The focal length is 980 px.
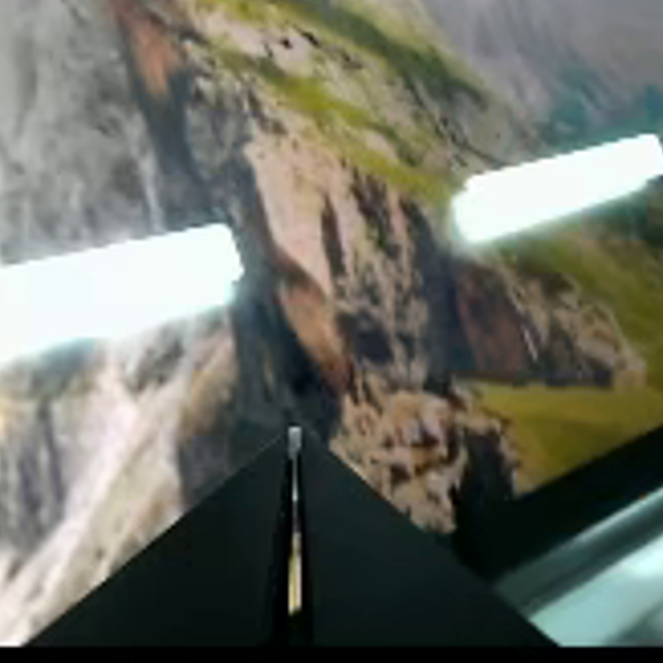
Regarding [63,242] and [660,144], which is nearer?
[63,242]

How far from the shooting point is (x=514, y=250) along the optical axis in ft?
2.29

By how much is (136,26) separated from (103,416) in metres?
0.24

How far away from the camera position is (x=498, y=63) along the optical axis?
744mm

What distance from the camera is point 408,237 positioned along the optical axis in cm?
64.7

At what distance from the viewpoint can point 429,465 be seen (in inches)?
23.97

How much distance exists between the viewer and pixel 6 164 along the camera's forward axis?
0.52m

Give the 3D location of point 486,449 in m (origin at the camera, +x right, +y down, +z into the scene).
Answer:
(0.100, 0.076, 0.638)

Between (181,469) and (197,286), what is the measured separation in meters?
0.10

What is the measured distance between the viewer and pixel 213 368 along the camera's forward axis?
54.8 cm

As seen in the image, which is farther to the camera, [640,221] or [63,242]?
[640,221]

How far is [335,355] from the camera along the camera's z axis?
0.59 metres

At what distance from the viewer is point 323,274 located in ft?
1.98

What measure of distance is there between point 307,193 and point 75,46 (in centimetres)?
16.4

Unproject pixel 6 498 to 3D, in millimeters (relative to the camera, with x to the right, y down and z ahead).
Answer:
(-160, 82, 474)

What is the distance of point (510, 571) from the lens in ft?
2.06

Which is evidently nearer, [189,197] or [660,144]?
[189,197]

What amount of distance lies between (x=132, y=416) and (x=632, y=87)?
53.3 cm

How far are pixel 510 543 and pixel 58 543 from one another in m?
0.29

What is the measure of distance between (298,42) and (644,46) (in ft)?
1.18

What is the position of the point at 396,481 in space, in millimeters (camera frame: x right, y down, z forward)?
(39, 91, 592)
